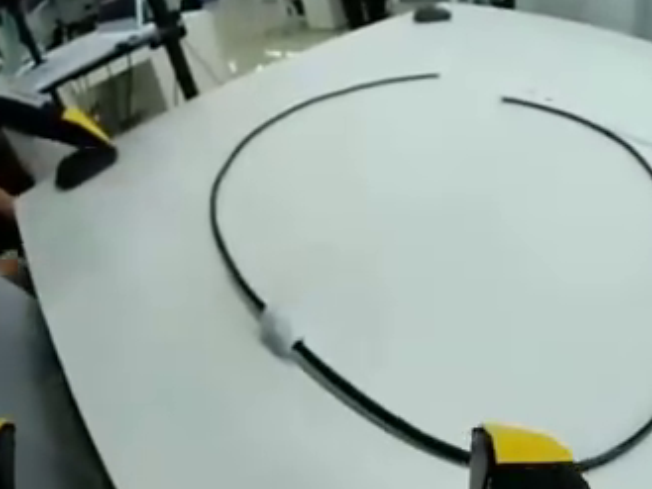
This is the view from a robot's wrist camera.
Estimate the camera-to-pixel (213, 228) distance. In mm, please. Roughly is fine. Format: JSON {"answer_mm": 355}
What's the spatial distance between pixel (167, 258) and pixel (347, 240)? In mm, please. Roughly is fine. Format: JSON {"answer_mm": 154}
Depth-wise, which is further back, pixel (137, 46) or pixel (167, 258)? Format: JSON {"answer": "pixel (137, 46)"}
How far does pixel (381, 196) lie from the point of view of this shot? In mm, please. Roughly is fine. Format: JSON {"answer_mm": 369}
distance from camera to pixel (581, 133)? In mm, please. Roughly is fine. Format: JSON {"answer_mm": 410}
